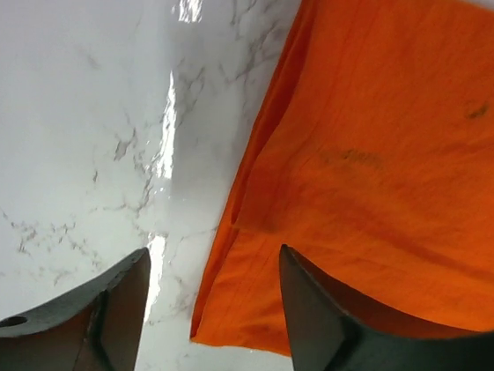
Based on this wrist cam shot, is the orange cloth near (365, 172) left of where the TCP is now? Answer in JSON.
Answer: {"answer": false}
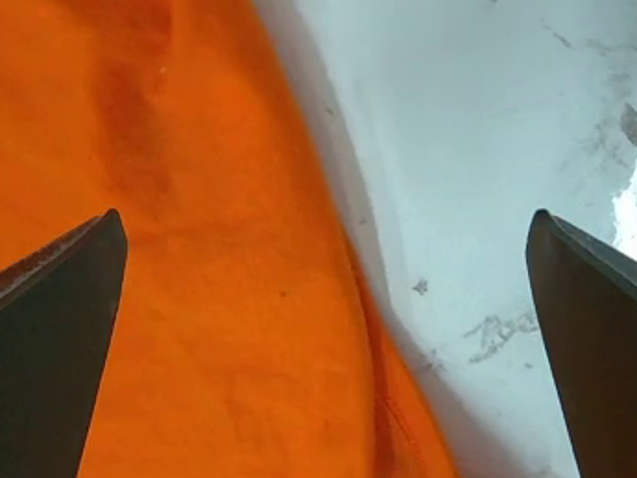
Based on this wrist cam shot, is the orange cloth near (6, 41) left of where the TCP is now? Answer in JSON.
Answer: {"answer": true}
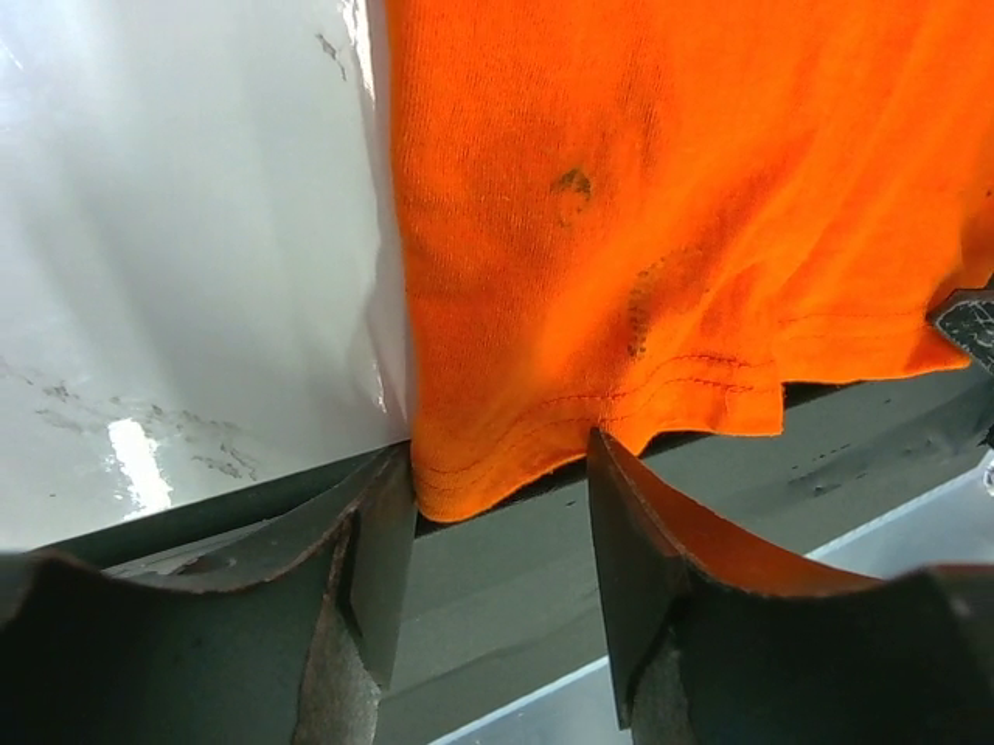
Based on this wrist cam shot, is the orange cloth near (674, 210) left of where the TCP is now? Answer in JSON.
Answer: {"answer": false}
